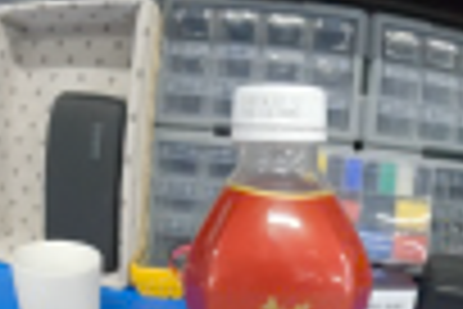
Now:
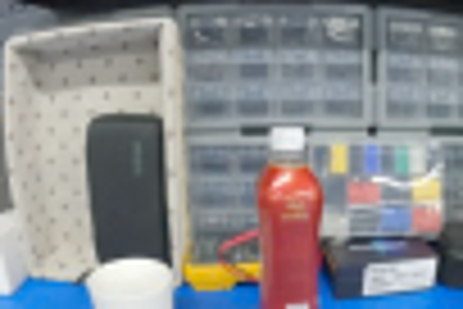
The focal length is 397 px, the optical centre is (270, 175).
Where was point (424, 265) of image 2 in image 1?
[401, 297]
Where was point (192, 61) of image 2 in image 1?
[172, 51]
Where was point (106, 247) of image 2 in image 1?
[52, 233]
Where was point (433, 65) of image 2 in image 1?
[431, 81]
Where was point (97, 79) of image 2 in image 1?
[75, 59]
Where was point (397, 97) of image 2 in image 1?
[388, 112]
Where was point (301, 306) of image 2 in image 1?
out of view
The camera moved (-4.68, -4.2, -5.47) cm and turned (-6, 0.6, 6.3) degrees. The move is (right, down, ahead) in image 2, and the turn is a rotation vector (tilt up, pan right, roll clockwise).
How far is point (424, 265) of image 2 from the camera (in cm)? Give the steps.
Match in image 1: (401, 297)
Lens distortion: too large to triangulate
Depth by eye ≈ 49.0 cm
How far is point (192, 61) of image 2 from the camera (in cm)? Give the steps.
Match in image 1: (172, 51)
Lens distortion: too large to triangulate
Depth by eye ≈ 55.1 cm
